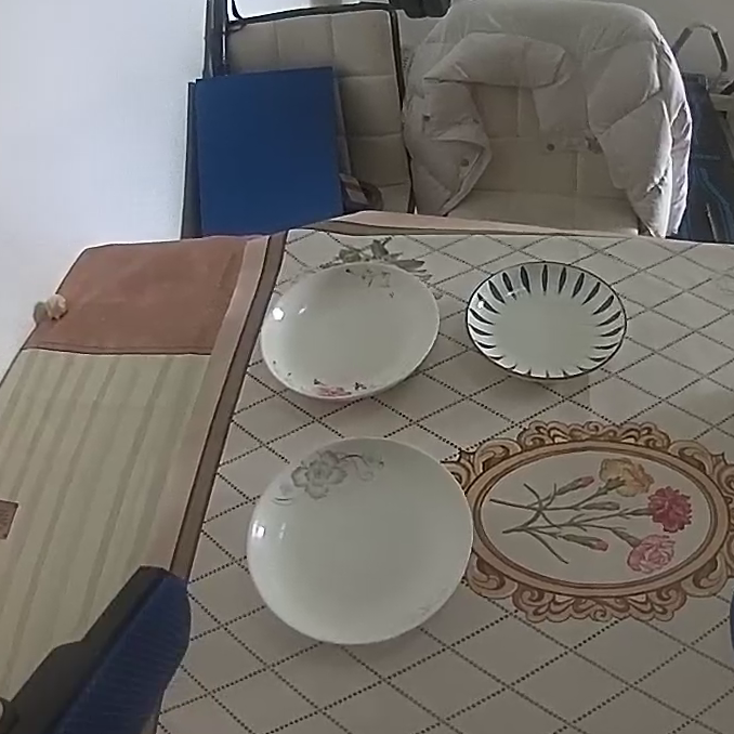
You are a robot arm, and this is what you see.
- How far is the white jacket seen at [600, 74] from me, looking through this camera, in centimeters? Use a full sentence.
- The estimated depth of the white jacket seen at [600, 74] from the camera is 117.5 centimeters.
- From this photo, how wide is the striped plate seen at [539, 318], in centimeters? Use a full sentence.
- Measured across, the striped plate seen at [539, 318] comes to 18.7 centimeters.
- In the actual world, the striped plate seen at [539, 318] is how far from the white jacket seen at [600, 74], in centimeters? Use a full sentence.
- The distance separating the striped plate seen at [539, 318] and the white jacket seen at [600, 74] is roughly 68.3 centimeters.
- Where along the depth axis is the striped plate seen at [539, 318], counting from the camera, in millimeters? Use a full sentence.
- From where the picture was taken, the striped plate seen at [539, 318] is about 774 millimeters away.
